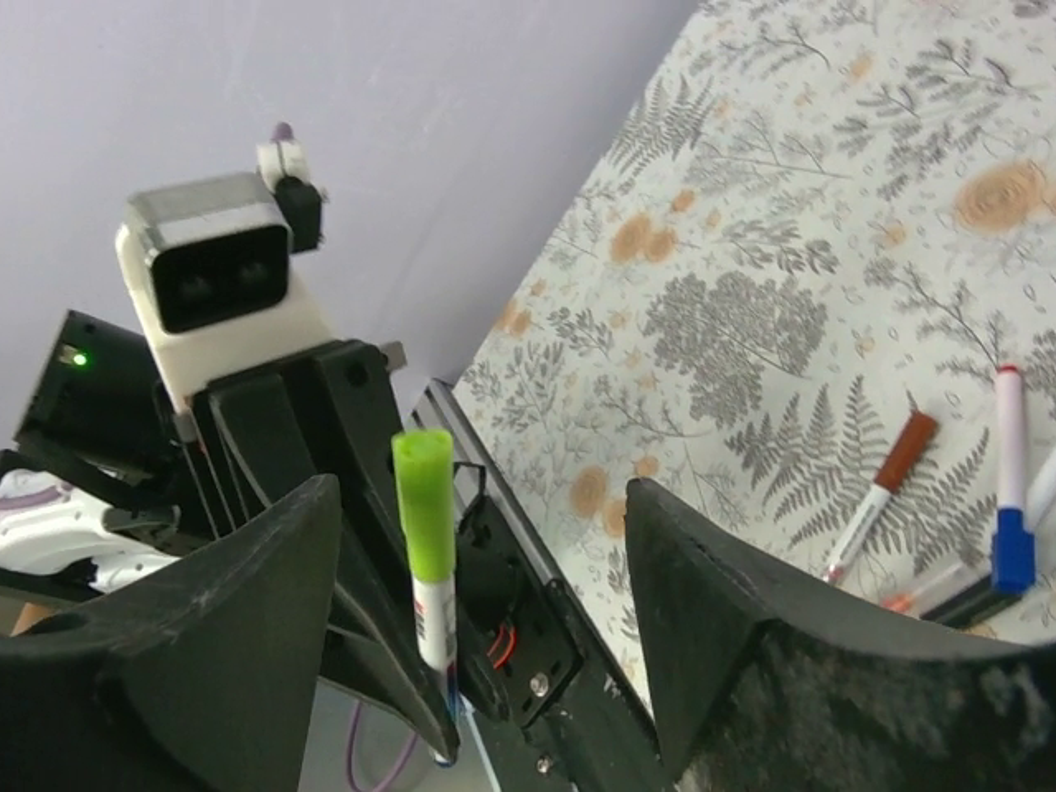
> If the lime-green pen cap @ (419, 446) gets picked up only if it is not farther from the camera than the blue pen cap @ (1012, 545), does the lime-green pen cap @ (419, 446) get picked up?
Yes
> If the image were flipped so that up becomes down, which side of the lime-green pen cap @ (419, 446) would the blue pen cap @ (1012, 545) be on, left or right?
Right
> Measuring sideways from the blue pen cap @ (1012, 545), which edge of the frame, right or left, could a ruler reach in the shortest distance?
Right
